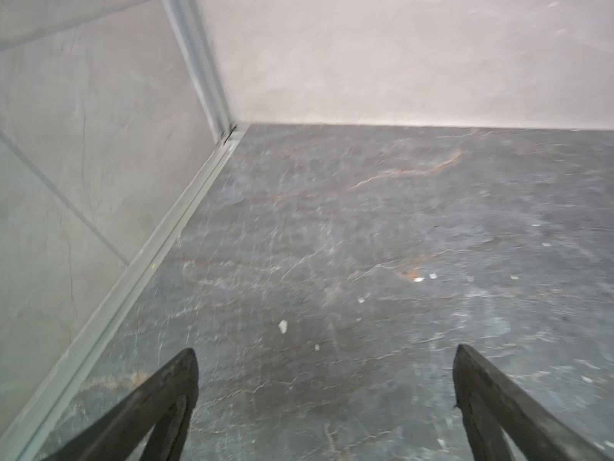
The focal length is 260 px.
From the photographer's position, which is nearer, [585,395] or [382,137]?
[585,395]

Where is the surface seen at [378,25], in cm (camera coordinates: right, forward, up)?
(10.6, 36.1, 28.1)

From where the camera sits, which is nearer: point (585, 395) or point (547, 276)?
point (585, 395)

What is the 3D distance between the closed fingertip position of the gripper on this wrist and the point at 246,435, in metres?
0.131

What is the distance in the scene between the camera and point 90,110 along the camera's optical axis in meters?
0.298

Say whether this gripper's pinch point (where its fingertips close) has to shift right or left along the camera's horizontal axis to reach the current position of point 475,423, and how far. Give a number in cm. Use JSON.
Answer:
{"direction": "right", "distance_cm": 4.8}

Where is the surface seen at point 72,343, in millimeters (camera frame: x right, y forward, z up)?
(-236, 285, -107)

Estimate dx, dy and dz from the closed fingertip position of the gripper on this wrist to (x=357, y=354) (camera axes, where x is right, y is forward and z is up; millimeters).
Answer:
(34, 112, -44)

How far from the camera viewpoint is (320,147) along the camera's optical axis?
40.8 cm

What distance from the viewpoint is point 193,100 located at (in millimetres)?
444

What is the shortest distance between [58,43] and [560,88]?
0.624 meters

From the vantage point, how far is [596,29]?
0.991 feet

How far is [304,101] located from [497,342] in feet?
1.405

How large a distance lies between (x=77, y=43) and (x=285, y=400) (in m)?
0.381

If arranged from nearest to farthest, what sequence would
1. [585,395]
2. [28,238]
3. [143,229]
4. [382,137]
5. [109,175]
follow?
1. [585,395]
2. [28,238]
3. [109,175]
4. [143,229]
5. [382,137]

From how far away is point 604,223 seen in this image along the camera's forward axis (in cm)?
25.0

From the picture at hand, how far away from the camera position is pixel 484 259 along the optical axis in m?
0.243

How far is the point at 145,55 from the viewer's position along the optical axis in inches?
14.03

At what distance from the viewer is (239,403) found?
0.199 metres

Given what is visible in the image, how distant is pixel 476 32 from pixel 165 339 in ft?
1.684

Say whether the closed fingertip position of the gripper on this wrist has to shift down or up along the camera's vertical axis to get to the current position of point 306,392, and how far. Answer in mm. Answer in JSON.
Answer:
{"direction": "down", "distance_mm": 65}

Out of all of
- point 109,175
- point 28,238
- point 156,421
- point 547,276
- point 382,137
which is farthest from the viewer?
point 382,137

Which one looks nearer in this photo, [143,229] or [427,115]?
[143,229]

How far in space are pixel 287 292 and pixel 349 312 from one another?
0.199ft

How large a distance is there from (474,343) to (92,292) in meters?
0.384

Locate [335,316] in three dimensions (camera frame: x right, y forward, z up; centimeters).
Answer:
(2.6, 22.9, -7.0)

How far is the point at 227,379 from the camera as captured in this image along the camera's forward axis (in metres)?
0.210
